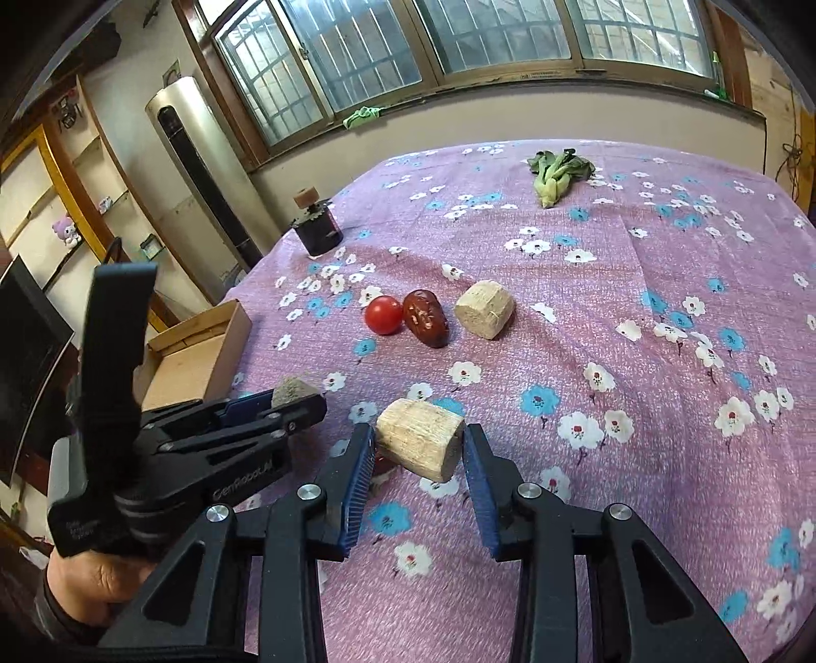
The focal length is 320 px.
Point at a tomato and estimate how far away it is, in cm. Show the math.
Location: (383, 314)
Edge pixels: (383, 295), (383, 335)
Apparent span = 335 − 295 = 40 px
Physical span ≈ 3.1 cm
Distance from the camera = focal length × physical span ÷ apparent span = 320 × 3.1 ÷ 40 = 24.8 cm
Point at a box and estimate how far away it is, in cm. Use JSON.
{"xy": [191, 360], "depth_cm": 33.7}
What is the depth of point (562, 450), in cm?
14.8
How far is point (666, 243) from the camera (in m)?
0.216
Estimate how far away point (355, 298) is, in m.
0.306
